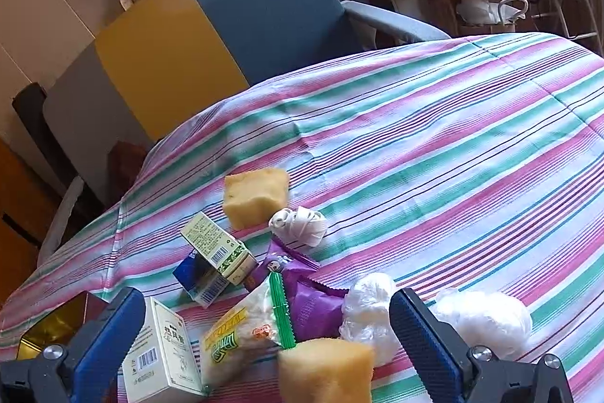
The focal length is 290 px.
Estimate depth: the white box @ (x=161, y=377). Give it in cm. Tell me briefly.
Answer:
The distance between the lens and the white box @ (x=161, y=377) is 18.5 cm.
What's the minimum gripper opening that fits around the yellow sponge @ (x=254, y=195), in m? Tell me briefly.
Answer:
The physical width of the yellow sponge @ (x=254, y=195) comes out to 0.070 m.
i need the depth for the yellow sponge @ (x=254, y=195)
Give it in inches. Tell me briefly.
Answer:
The distance between the lens and the yellow sponge @ (x=254, y=195) is 11.9 in.
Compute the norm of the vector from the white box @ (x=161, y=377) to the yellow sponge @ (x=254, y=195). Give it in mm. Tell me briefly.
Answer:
The white box @ (x=161, y=377) and the yellow sponge @ (x=254, y=195) are 194 mm apart.
